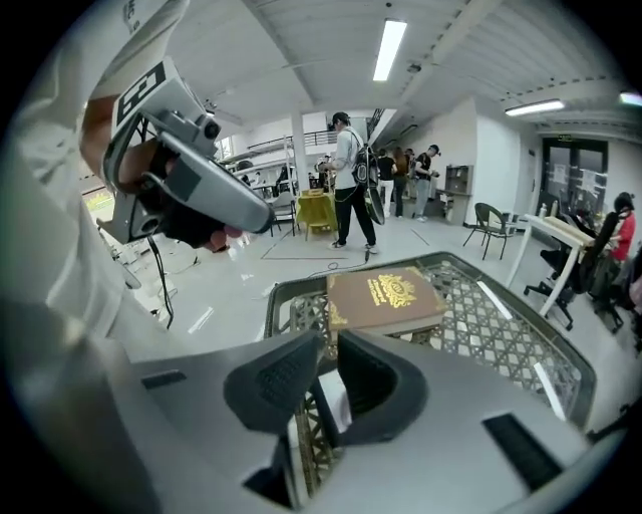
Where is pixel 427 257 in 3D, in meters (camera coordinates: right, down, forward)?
(0.344, 0.007, 0.462)

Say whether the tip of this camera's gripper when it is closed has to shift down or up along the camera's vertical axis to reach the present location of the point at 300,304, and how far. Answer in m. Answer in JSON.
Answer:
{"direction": "down", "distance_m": 0.062}

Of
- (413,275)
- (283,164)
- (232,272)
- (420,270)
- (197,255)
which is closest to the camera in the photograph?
(413,275)

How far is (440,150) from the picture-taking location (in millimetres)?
2757

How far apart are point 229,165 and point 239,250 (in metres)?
2.558

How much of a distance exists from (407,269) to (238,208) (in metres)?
0.356

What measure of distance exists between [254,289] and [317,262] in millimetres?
780

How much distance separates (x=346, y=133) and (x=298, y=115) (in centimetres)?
252.4

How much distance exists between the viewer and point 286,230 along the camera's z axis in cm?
295.7

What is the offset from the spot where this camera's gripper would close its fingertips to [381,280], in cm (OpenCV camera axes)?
(12.3, 0.1, 20.3)

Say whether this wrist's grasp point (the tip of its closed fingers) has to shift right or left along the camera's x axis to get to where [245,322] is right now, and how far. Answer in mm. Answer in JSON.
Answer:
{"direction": "left", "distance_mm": 675}

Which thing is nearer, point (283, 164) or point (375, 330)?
point (375, 330)

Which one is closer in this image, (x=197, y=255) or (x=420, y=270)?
(x=420, y=270)

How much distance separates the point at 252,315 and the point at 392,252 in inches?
68.49

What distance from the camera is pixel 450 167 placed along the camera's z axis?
256.9cm

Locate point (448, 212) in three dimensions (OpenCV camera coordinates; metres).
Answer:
(2.583, -0.915, 2.640)

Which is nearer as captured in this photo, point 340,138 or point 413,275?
point 413,275

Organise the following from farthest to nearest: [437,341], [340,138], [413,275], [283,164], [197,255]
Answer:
[283,164] → [197,255] → [340,138] → [413,275] → [437,341]

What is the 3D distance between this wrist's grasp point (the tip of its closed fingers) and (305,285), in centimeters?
30.3

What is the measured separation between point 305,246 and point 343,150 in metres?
1.373

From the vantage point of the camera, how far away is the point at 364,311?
24.0 centimetres

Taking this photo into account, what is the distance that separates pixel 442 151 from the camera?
2.704 metres

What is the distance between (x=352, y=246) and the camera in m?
2.099

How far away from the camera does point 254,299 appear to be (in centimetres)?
133.7

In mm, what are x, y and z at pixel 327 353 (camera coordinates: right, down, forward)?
(0, 170, 233)

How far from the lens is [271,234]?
281.2 centimetres

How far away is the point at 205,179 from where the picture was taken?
0.078 meters
